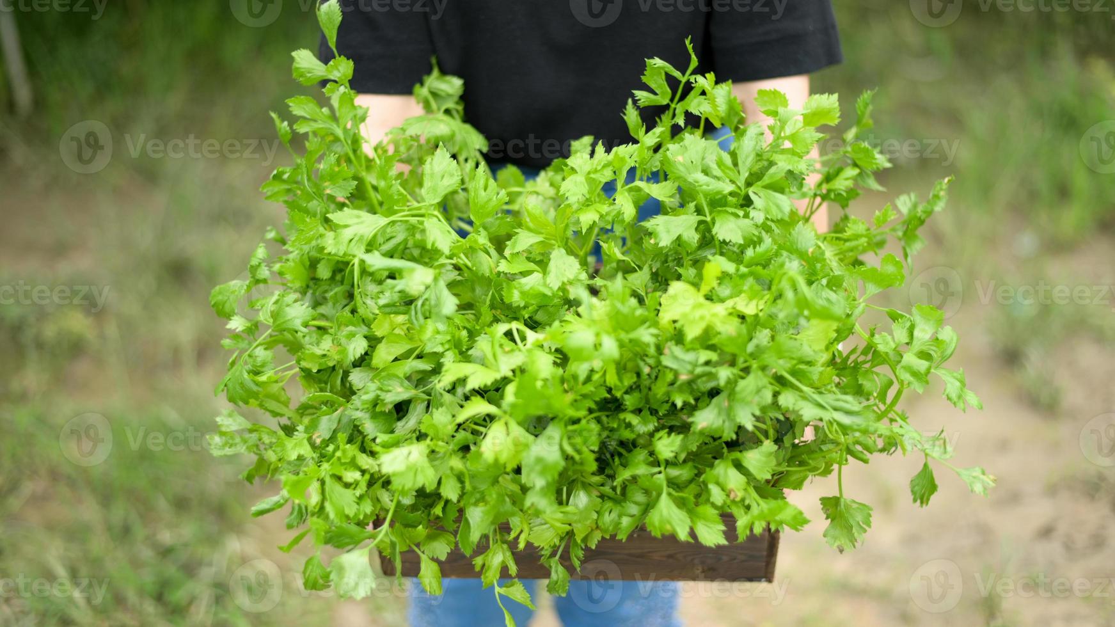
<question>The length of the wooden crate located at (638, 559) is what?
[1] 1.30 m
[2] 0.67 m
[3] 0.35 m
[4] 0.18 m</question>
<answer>[3]</answer>
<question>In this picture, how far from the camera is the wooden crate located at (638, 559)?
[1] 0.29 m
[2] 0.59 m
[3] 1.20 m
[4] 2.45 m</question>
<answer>[3]</answer>
